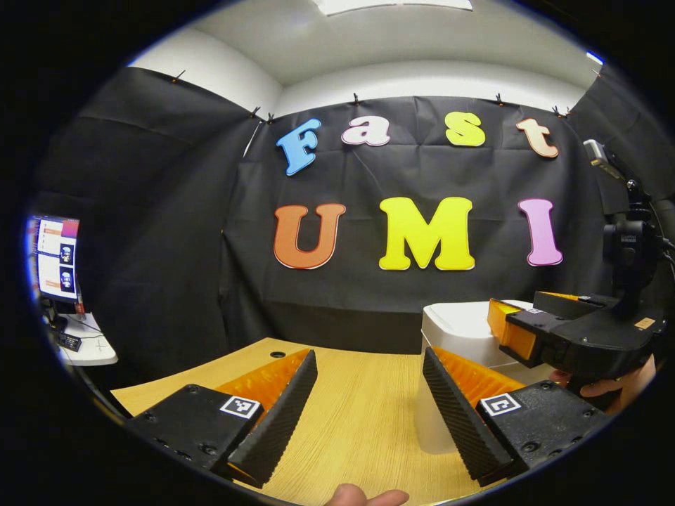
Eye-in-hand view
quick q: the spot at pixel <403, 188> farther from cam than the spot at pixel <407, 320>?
yes
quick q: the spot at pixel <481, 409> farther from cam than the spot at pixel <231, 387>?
no
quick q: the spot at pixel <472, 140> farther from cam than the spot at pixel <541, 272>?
yes
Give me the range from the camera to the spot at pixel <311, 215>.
0.867 metres
